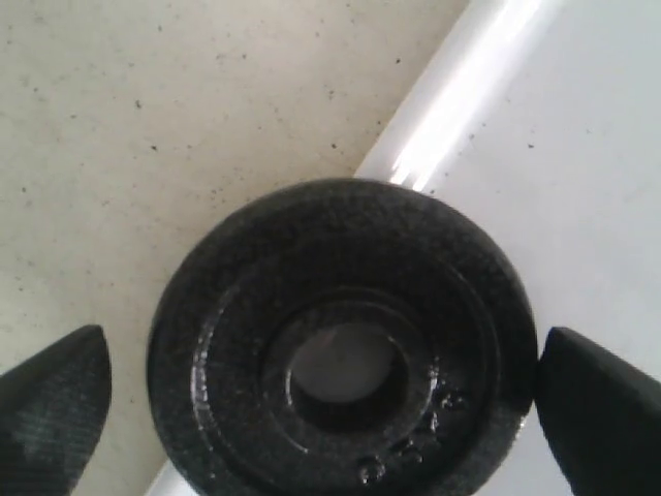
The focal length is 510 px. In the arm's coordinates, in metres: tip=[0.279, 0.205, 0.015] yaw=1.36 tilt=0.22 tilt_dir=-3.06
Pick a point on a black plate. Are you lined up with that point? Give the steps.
Black plate: at (341, 352)
Going straight down, the gripper lands at: (327, 348)
Error right in the image ~ 0.004 m
Error up in the image ~ -0.002 m
Image right, in the arm's axes = (cos(yaw), sin(yaw)) = (cos(1.36), sin(1.36)) = (0.209, 0.978)
Image up, in the arm's axes = (-sin(yaw), cos(yaw)) = (-0.978, 0.209)
Move = error right * image right + error up * image up = 0.004 * (0.209, 0.978) + (-0.002) * (-0.978, 0.209) = (0.003, 0.003) m
Target = tip + move = (0.279, 0.205) + (0.003, 0.003) = (0.282, 0.208) m
Distance to move = sqrt(0.003**2 + 0.003**2) = 0.004 m
Lined up (within 0.02 m)? 0.004 < 0.02, so yes
